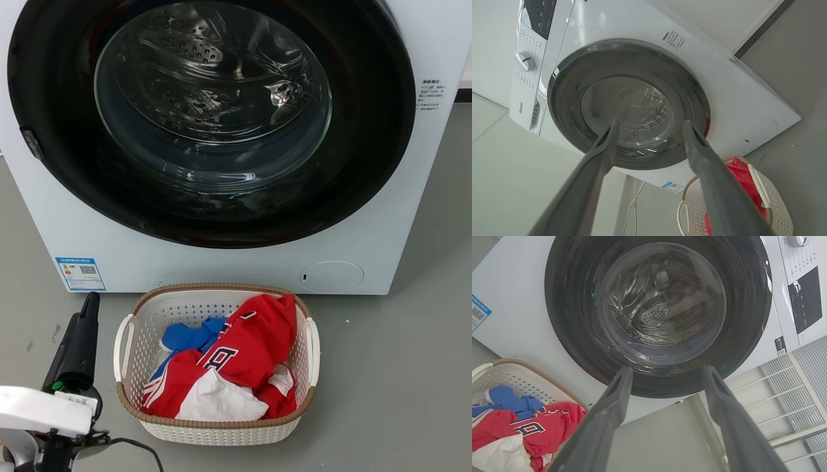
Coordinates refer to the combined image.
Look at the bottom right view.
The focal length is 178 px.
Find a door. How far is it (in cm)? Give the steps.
Location: (568, 307)
Edges: (549, 316), (767, 316)
Apparent size = 767 − 549 = 218 px
True size ≈ 48.9 cm
Distance = focal length × true size ÷ apparent size = 178 × 48.9 ÷ 218 = 39.9 cm
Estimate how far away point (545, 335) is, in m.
0.45
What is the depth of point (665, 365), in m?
0.53
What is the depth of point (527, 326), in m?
0.43
